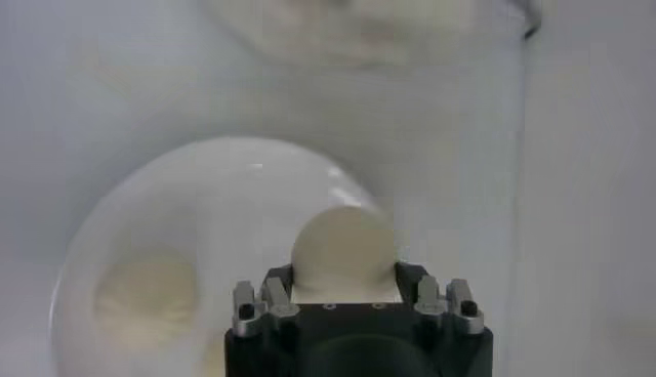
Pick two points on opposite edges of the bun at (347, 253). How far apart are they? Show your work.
Real size: about 7.0 cm
Edges: (291, 257), (395, 251)
Size in pixels = sqrt((395 - 291)^2 + (257 - 251)^2) = 104 px
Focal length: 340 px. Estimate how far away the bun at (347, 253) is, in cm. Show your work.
Distance from the camera = focal length * real size / size in pixels = 340 * 7.0 / 104 = 22.9 cm
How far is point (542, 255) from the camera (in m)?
0.439
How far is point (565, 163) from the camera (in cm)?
45.6
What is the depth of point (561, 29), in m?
0.456
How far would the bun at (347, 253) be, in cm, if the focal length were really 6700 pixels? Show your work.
Distance from the camera = focal length * real size / size in pixels = 6700 * 7.0 / 104 = 451.0 cm
